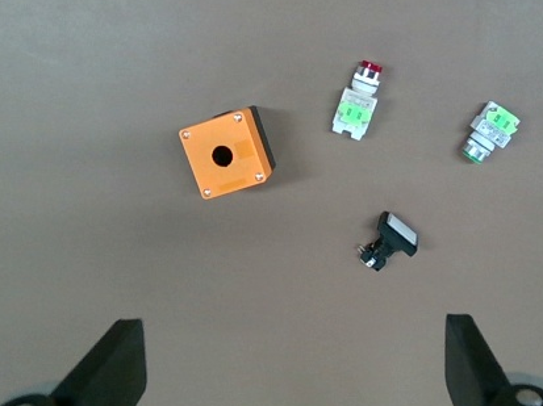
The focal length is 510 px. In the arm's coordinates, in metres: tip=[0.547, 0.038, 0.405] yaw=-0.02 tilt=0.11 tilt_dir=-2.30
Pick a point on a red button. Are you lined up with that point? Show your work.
Red button: at (356, 101)
Where the gripper would land: (347, 130)
Offset right in the image ≈ 0.010 m
Offset up in the image ≈ 0.031 m
Image right, in the arm's axes = (cos(yaw), sin(yaw)) = (cos(-0.02), sin(-0.02)) = (1.000, -0.020)
Image up, in the arm's axes = (-sin(yaw), cos(yaw)) = (0.020, 1.000)
Move = offset right · image right + offset up · image up = 0.010 · (1.000, -0.020) + 0.031 · (0.020, 1.000) = (0.011, 0.031) m
Target = tip + move = (0.547, 0.038) + (0.011, 0.031) = (0.558, 0.069) m
Distance to move = √(0.011² + 0.031²) = 0.033 m
Lined up (within 0.02 m)? 0.033 ≥ 0.02, so no
